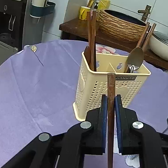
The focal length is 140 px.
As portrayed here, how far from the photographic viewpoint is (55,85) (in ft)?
1.317

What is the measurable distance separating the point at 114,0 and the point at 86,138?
123.8cm

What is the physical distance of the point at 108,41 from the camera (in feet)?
2.594

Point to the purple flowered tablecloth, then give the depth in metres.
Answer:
(26,97), 0.342 metres

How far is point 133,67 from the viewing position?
307 millimetres

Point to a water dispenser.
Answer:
(11, 18)

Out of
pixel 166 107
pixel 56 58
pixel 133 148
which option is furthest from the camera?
pixel 56 58

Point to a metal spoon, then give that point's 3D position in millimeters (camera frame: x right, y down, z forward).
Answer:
[135,56], at (118, -61, 289)

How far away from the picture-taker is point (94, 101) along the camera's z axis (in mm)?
289

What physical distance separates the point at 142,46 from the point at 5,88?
0.386 meters

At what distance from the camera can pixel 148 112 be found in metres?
0.386

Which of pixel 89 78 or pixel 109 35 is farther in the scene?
pixel 109 35

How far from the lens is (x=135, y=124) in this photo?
78 mm

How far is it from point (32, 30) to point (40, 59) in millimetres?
486

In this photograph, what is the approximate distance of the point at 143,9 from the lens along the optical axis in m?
0.977

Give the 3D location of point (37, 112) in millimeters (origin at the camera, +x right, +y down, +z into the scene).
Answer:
(-115, 73, 317)

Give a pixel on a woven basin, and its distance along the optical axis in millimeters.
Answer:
[121, 25], 738 millimeters

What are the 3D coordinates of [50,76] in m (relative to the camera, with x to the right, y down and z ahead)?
(-0.109, -0.020, 0.423)

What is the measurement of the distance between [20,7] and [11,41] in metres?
0.269

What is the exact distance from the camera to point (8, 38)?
84.4cm

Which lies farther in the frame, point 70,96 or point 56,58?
point 56,58

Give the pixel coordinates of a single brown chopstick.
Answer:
(110, 137)

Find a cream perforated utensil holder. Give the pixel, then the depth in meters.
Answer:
(92, 89), 0.257 meters
